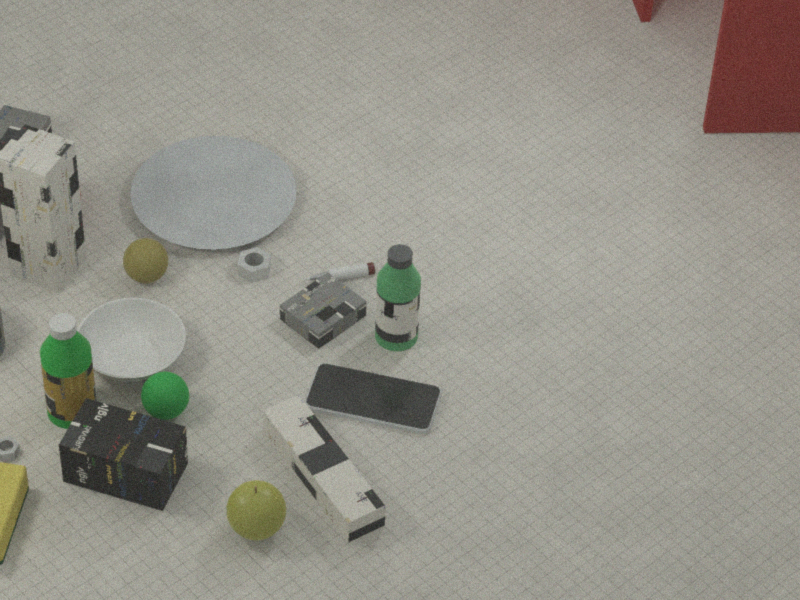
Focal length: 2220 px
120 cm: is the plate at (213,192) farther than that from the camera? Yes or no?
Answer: yes
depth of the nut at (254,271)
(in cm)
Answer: 278 cm
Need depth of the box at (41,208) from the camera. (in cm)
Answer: 266 cm
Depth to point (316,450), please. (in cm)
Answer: 255 cm
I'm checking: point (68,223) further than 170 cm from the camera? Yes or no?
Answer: yes
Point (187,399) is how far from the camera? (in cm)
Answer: 261 cm
